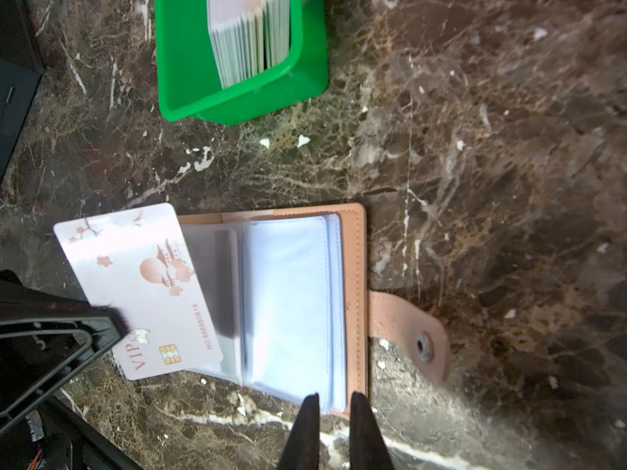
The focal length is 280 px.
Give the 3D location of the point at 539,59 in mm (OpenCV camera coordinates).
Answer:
(87, -63, 105)

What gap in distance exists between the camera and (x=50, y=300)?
0.151m

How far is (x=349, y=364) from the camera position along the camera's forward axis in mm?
139

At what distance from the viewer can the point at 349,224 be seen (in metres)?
0.140

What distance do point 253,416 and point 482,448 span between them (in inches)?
5.26

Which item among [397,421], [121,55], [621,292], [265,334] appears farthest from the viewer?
[121,55]

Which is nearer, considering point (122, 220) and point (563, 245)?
point (563, 245)

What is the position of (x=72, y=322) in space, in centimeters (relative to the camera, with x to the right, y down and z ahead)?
(-11.7, 4.0, 14.4)

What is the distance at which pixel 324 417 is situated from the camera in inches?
5.99

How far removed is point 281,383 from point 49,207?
1.217ft

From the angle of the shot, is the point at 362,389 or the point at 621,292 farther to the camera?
the point at 362,389

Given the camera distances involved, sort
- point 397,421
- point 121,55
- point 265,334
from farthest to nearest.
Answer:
point 121,55, point 265,334, point 397,421

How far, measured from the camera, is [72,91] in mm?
322

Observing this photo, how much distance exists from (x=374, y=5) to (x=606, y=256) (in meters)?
0.143

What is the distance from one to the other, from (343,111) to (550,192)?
9.9 cm

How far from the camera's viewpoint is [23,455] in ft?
1.071

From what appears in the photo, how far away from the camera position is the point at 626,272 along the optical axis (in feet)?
0.295

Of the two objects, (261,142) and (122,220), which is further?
(261,142)

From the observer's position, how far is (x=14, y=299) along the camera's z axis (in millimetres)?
150

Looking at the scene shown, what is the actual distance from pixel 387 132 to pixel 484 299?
8.4 centimetres

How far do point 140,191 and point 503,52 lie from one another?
26.7 cm

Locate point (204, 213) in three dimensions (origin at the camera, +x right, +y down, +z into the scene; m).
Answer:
(-0.077, -0.014, 0.210)

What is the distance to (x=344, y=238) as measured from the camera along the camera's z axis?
14.1 centimetres
